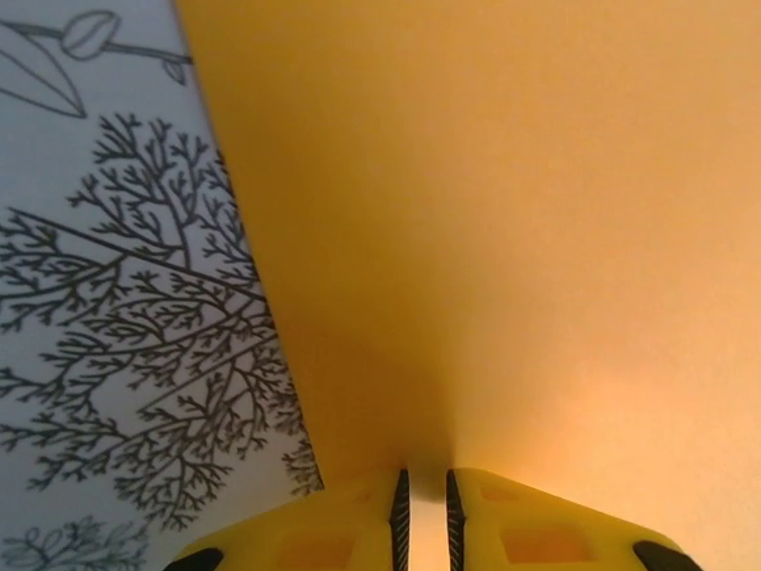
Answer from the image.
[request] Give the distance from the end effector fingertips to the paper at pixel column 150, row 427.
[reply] 0.049 metres
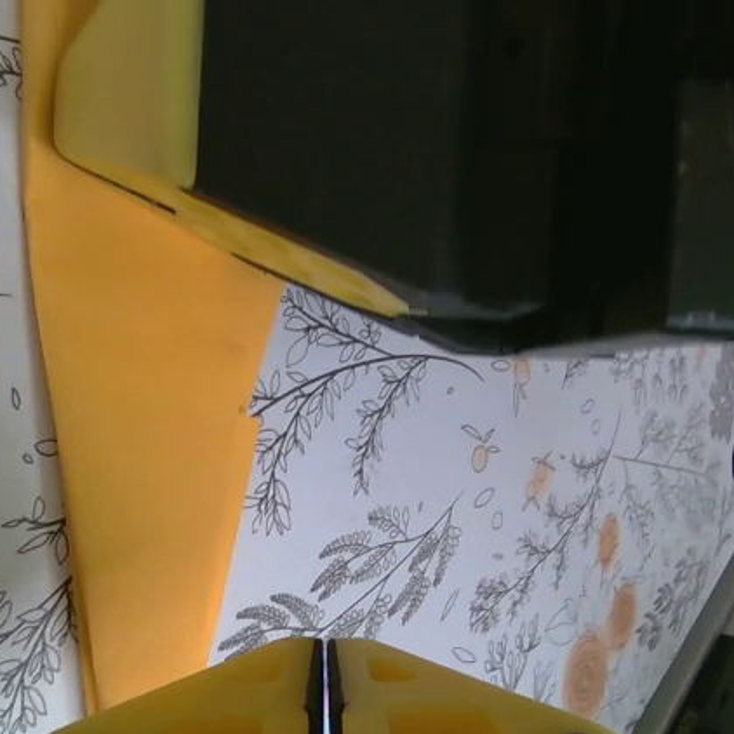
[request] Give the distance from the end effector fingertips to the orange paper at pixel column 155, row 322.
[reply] 0.067 metres
